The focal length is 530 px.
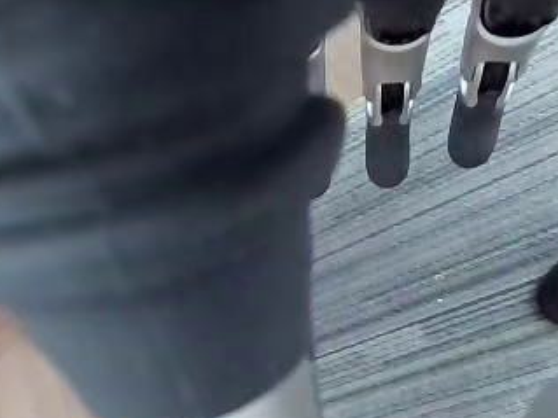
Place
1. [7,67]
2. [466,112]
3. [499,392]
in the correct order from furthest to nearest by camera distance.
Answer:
[499,392] > [466,112] > [7,67]

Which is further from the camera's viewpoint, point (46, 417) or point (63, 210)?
point (46, 417)

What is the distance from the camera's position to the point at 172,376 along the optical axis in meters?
0.063

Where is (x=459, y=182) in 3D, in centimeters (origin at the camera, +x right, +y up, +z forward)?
(20.0, 2.9, 59.2)

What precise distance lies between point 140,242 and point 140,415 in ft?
0.077

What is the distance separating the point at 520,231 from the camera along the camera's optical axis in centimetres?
55.6

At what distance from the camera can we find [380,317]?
61.0cm

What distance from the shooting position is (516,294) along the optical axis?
1.794 ft

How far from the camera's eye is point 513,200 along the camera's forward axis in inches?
22.19

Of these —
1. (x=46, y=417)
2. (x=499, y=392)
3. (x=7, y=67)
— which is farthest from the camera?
(x=46, y=417)

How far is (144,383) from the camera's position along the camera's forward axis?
2.49 inches

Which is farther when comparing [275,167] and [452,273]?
[452,273]

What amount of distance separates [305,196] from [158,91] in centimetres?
2.1

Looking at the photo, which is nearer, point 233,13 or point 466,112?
point 233,13

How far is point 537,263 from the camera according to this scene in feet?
1.779

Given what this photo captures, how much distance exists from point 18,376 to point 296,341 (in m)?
0.802

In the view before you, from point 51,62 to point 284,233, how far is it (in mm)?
29

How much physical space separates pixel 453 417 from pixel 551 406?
0.464 metres

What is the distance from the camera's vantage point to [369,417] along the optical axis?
59.7 cm

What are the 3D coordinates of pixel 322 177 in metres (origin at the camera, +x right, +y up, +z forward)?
(0.005, 0.004, 0.067)

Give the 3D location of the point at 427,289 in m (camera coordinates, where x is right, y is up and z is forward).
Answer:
(0.169, -0.091, 0.589)

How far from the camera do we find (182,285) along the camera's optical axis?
6.0cm

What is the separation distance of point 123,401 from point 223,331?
0.051 ft
